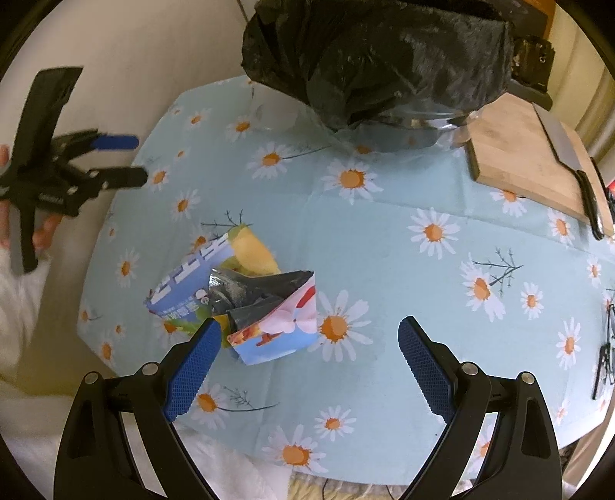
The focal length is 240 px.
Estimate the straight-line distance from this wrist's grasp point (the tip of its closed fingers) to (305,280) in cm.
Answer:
2.5

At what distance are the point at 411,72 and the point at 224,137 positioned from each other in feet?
0.950

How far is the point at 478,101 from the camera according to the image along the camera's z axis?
123 millimetres

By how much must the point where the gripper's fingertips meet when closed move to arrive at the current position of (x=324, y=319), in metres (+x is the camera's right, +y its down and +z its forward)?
(0.015, 0.021, 0.077)

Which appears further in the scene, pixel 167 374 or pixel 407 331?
pixel 407 331

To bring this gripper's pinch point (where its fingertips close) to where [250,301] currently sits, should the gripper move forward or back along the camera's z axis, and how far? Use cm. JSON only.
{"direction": "forward", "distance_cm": 2.1}

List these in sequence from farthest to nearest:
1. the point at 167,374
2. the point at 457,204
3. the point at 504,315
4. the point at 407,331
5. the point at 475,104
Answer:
the point at 457,204 > the point at 504,315 > the point at 475,104 > the point at 407,331 > the point at 167,374

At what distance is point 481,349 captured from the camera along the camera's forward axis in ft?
0.542

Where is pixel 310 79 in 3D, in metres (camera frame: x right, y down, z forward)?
(0.003, -0.143, 0.154)

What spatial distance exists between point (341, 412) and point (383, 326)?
0.284 feet

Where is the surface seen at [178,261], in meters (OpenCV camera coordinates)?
(-0.155, 0.007, 0.257)

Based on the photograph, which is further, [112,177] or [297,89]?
[297,89]

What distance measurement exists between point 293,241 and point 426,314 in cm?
14.5

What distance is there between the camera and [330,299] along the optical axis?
0.211 meters

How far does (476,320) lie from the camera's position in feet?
0.576

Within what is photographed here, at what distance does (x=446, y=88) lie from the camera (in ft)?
0.380

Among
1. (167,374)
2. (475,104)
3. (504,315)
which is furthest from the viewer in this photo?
(504,315)

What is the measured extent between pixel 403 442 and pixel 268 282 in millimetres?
192

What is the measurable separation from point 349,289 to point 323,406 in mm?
111

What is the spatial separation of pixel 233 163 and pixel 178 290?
0.658 feet

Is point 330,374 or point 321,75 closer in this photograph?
point 321,75

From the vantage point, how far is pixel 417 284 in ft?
0.653

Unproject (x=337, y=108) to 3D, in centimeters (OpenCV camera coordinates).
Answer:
(2.5, -12.1, 16.7)

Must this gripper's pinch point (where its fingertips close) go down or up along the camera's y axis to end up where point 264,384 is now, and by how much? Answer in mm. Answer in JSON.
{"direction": "down", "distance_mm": 84}

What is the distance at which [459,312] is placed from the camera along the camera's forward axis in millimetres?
182

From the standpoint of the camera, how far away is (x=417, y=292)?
0.645ft

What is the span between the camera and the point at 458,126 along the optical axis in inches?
6.63
